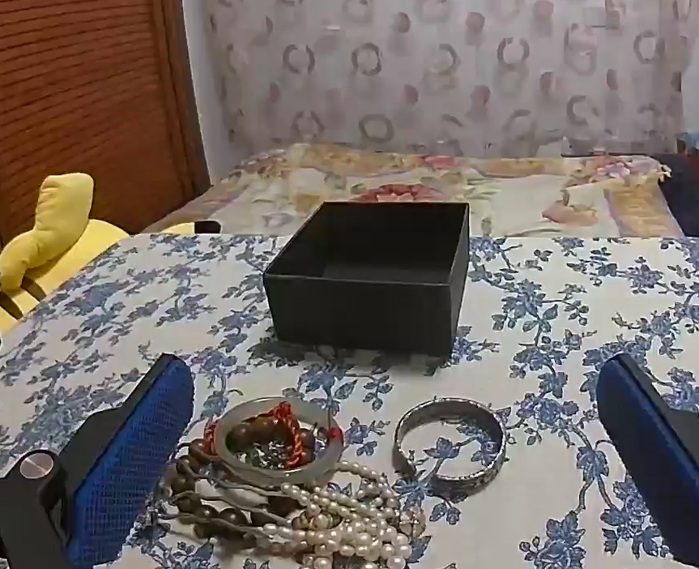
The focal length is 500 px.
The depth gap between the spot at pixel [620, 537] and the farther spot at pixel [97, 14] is 0.80 m.
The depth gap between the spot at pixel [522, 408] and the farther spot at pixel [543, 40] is 1.53 m.
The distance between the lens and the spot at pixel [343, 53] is 2.05 m.
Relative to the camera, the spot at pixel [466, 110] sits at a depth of 2.06 m.
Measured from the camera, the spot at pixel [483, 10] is 1.81 m away.
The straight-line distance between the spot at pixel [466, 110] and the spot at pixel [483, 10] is 0.46 m.
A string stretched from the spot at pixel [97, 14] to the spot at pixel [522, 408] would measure 1.25 m.
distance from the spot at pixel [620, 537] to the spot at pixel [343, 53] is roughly 2.20 m
